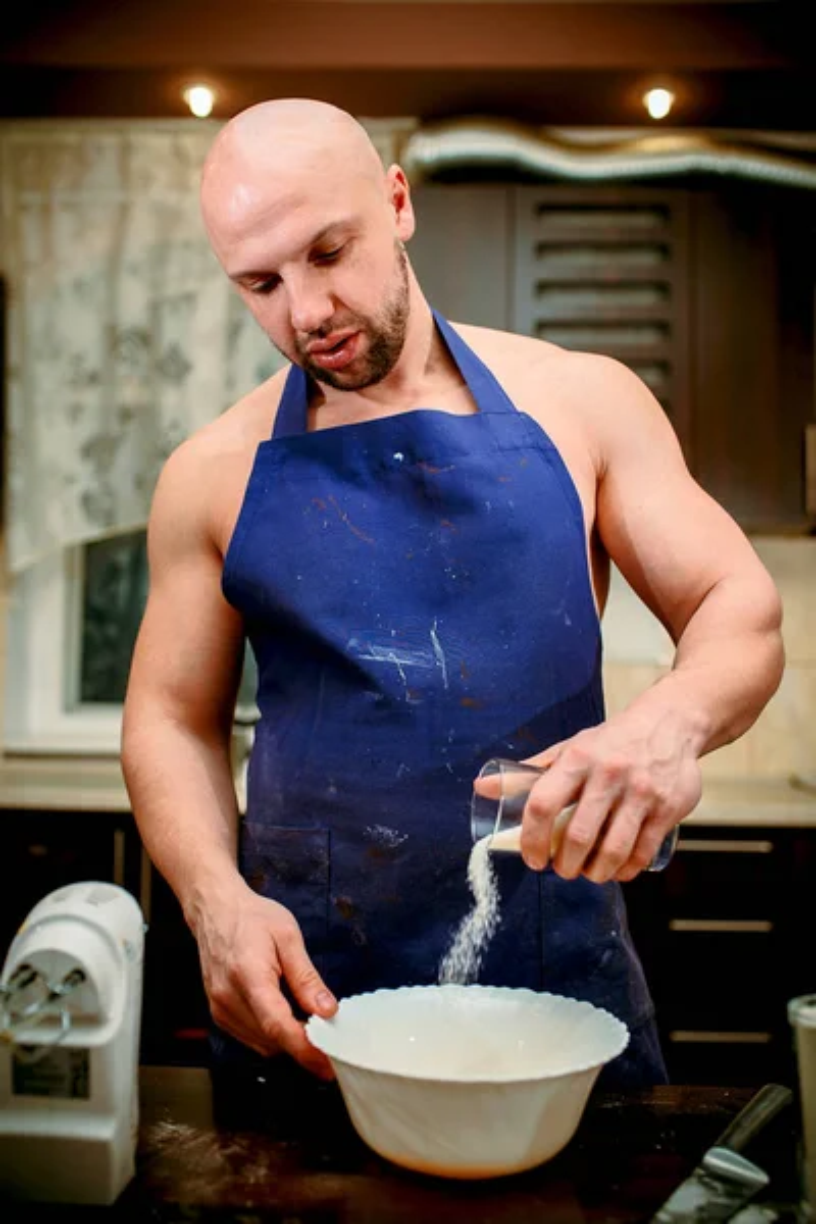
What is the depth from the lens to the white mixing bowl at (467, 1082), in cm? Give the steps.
Edges: (307, 1038), (629, 1038)
Physical span across the line of sight ≈ 24.4 cm
Span in the image = 629 - 307 = 322 px
Focal length ≈ 1280 px
Depth = focal length × physical span / span in the image = 1280 × 24.4 / 322 = 97.0 cm
